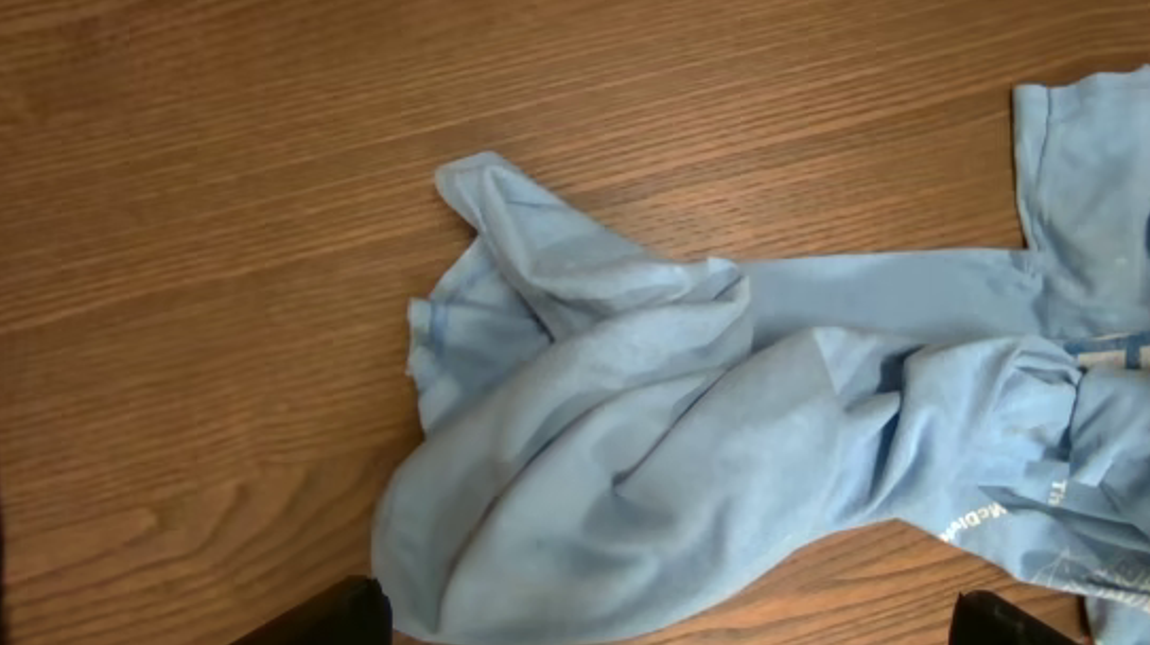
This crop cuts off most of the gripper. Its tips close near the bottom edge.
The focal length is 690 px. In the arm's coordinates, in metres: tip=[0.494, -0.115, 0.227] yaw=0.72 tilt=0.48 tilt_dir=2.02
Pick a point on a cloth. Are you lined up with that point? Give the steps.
Cloth: pixel (699, 412)
Going straight down, the gripper lands at: (605, 451)
Error right in the picture ≈ 0.041 m
Error up in the picture ≈ 0.016 m
Picture right, in the arm's axes = (cos(yaw), sin(yaw)) = (cos(0.72), sin(0.72)) = (0.752, 0.659)
Picture up, in the arm's axes = (-sin(yaw), cos(yaw)) = (-0.659, 0.752)
Move = error right * picture right + error up * picture up = 0.041 * (0.752, 0.659) + 0.016 * (-0.659, 0.752) = (0.020, 0.039) m
Target = tip + move = (0.494, -0.115) + (0.020, 0.039) = (0.514, -0.076) m
Length of the move = sqrt(0.020^2 + 0.039^2) = 0.044 m
Lined up (within 0.02 m)? 0.044 >= 0.02, so no
